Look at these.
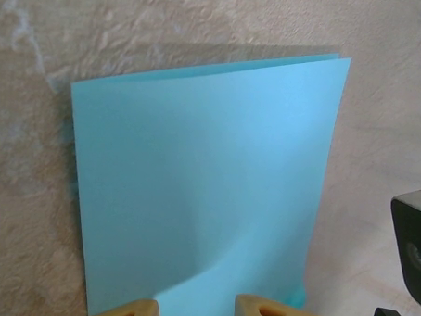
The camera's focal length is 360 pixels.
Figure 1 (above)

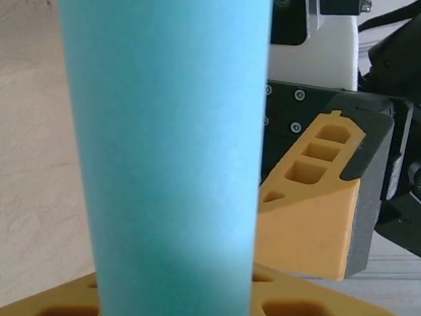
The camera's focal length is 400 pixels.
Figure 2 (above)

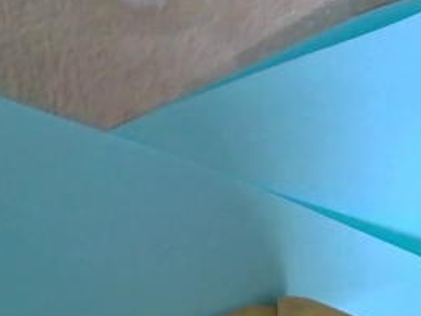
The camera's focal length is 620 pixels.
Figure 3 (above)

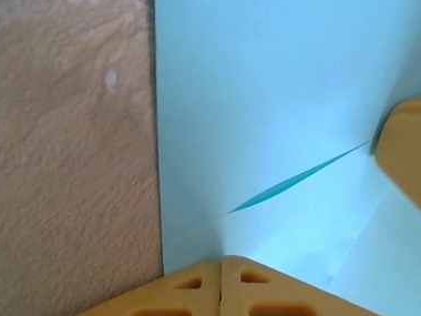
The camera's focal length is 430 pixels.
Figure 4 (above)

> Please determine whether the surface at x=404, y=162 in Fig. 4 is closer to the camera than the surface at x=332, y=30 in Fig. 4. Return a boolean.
false
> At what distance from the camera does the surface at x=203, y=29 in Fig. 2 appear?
1.5 inches, roughly.
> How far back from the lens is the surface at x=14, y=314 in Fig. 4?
About 2.7 inches from the camera.
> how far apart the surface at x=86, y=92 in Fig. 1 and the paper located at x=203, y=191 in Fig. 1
About 1.6 inches apart.
